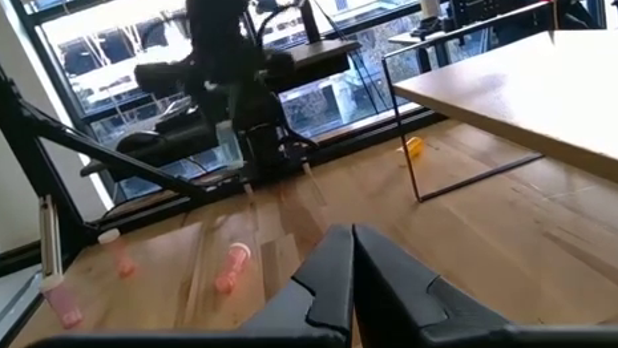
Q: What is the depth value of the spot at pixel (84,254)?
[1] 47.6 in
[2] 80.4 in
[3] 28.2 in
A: [3] 28.2 in
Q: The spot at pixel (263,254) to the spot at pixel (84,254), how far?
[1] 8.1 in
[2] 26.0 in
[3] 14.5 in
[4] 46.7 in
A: [3] 14.5 in
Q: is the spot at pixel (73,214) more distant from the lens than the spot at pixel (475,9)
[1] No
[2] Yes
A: [1] No
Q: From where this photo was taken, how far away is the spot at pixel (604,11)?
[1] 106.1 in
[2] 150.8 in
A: [1] 106.1 in
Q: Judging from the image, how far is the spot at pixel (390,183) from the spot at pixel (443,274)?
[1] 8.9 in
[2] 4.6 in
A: [1] 8.9 in
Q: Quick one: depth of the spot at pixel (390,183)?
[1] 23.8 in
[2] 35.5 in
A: [1] 23.8 in
